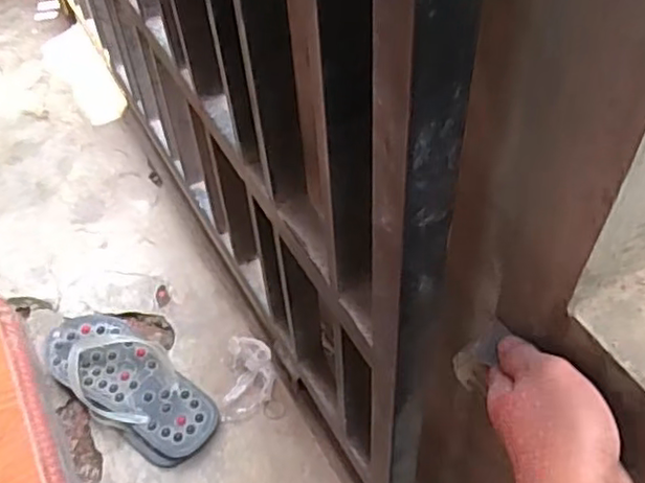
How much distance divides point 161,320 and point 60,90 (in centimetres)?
71.8

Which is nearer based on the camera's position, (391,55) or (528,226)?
(391,55)

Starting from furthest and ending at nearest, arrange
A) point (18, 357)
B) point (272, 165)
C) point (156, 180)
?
point (156, 180), point (18, 357), point (272, 165)

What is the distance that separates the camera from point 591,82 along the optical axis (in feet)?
0.942

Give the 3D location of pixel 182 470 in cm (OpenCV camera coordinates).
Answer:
(-18.5, 30.4, 89.9)

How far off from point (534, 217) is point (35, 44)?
157.3 cm

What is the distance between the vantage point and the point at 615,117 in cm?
28.2

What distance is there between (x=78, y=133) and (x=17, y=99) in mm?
198

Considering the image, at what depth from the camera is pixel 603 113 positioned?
0.287 metres

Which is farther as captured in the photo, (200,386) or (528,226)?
(200,386)

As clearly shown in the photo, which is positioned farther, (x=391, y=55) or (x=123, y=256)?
(x=123, y=256)

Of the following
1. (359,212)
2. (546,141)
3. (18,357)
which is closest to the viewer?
(546,141)

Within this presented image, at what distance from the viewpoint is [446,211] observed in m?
0.378

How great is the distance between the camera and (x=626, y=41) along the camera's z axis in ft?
0.854

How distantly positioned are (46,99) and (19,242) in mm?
423

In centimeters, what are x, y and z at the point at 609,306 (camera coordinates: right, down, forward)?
(16.5, 3.7, 38.0)

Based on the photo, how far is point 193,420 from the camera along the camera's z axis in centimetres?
91.2

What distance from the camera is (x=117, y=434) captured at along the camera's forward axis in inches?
36.89

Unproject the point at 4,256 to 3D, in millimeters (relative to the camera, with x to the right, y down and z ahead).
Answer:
(-548, 26, 1171)

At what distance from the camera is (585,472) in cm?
32.5

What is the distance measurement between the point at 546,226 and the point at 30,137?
128.0 cm

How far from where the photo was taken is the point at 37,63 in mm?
1583

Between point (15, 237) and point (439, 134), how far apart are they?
3.514 ft
